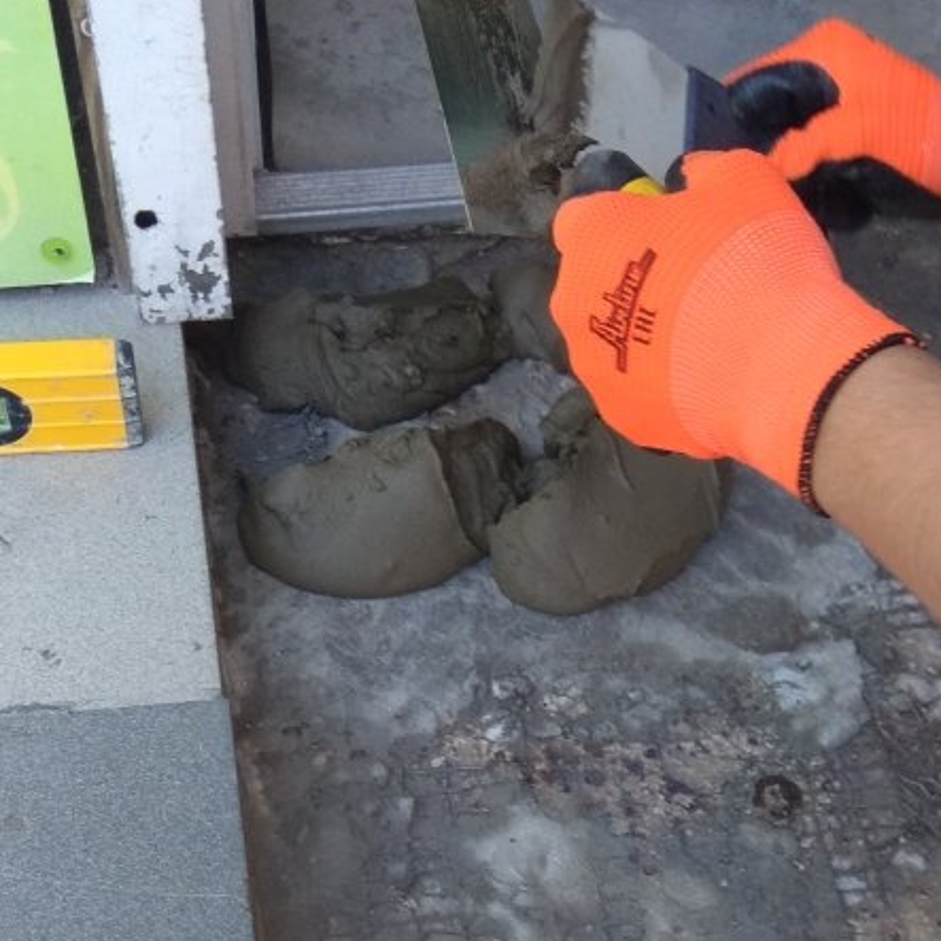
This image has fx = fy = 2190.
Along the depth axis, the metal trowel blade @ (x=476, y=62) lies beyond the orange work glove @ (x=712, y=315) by 22 cm.
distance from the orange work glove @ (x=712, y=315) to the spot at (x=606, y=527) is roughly 22 cm
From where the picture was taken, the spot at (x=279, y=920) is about 99 cm away.
